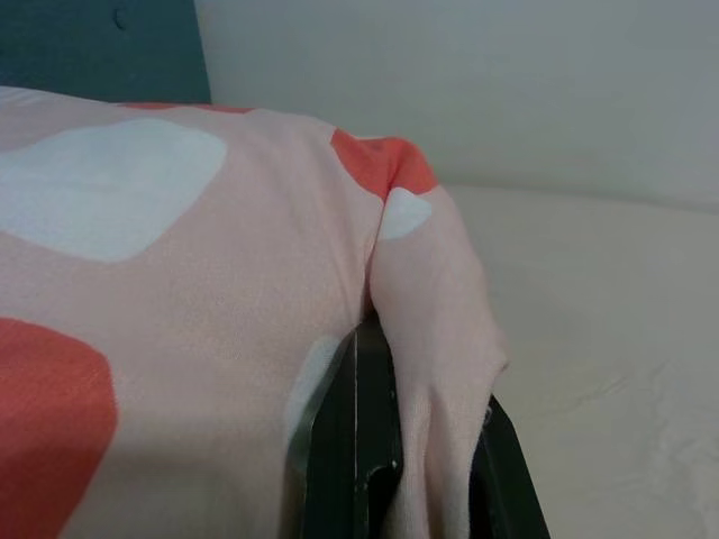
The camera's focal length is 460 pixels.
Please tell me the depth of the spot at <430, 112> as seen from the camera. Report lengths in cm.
Approximately 87.4 centimeters.

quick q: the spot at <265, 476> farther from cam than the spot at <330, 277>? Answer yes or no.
no

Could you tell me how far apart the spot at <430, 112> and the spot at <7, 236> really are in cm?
About 87.4 centimeters.

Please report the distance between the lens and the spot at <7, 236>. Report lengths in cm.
7.2 centimeters from the camera.

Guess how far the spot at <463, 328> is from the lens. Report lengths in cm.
8.0 centimeters, roughly.

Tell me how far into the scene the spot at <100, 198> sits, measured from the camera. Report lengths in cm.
That's 8.3 centimeters.

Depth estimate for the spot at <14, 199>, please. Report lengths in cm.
About 7.8 centimeters.

